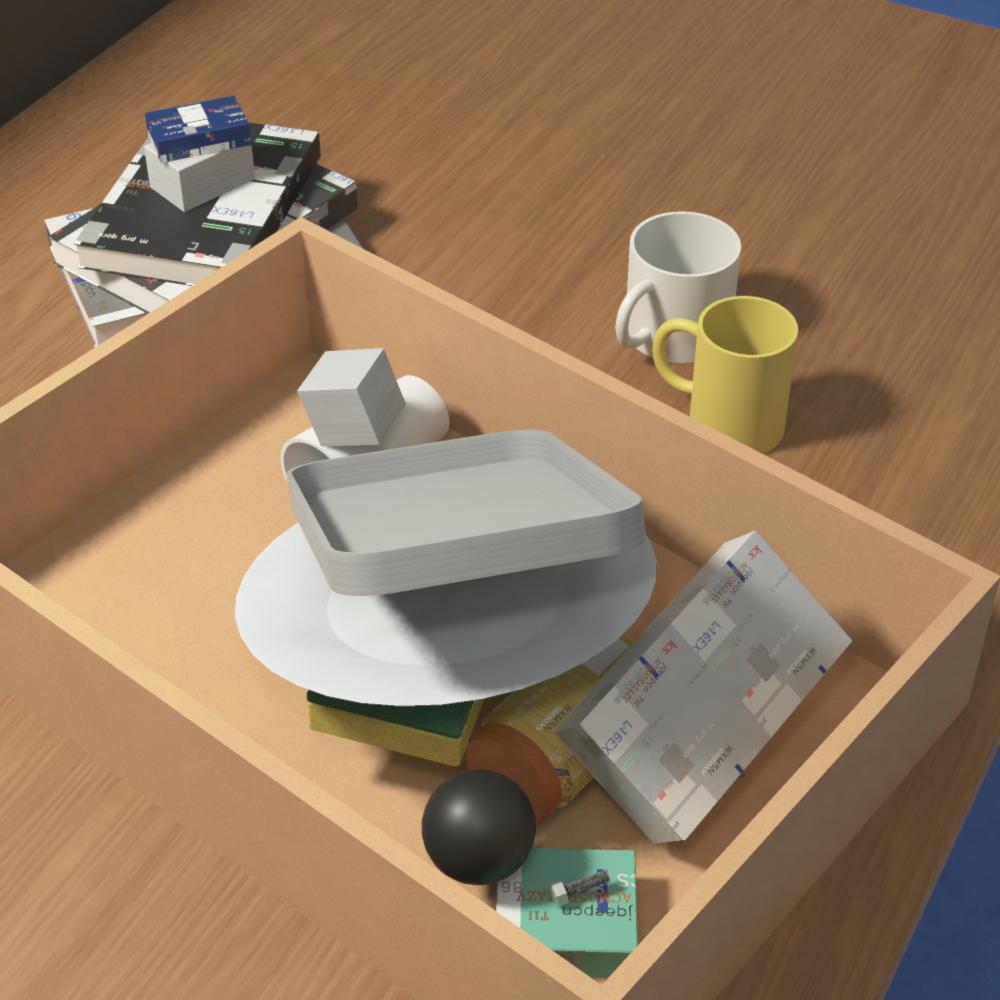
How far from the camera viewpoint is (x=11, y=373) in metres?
1.508

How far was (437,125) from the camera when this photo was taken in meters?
1.771

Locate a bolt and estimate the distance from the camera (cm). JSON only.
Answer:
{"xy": [577, 887], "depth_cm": 110.3}

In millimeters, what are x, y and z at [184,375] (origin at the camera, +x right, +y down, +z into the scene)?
(-234, -92, 1411)

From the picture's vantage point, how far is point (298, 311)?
1.486 m

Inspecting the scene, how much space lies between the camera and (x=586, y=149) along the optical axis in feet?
5.713

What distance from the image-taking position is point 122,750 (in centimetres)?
118.6

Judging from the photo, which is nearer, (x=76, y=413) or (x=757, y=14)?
(x=76, y=413)

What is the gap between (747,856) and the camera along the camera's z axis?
102.3 cm

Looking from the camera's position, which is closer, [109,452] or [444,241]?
[109,452]

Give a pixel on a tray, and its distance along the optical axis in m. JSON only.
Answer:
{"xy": [459, 506], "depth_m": 1.188}

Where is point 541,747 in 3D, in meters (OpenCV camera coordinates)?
(0.025, 0.149, 1.144)

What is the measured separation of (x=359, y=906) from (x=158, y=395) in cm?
47.5

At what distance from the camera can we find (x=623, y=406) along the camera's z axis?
4.285 feet

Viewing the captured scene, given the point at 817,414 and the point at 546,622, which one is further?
the point at 817,414

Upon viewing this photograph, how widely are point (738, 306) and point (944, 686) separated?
36.5 cm

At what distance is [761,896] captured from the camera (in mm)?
1077

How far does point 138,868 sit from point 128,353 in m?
0.381

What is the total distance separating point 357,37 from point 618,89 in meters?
0.272
